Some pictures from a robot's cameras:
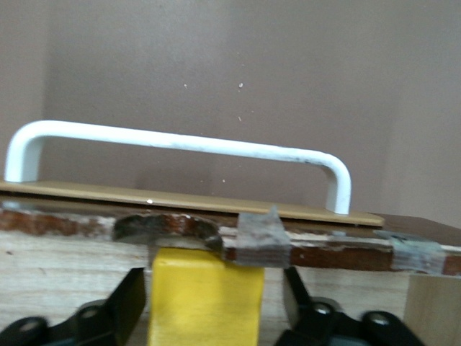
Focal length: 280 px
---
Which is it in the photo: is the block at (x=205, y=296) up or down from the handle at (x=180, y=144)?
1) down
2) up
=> 1
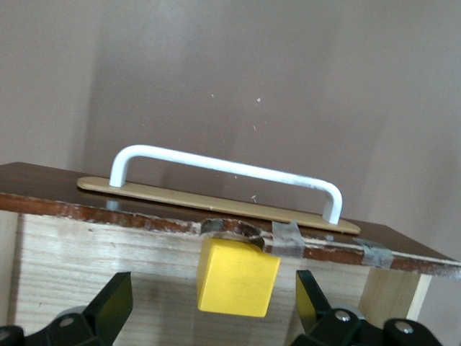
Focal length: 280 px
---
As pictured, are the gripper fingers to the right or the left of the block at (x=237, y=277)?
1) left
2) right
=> 1
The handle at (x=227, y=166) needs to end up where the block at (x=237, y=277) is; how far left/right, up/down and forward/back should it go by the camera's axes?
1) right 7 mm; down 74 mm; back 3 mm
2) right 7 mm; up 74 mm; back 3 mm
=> 1
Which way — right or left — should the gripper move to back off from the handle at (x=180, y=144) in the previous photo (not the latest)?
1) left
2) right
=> 2
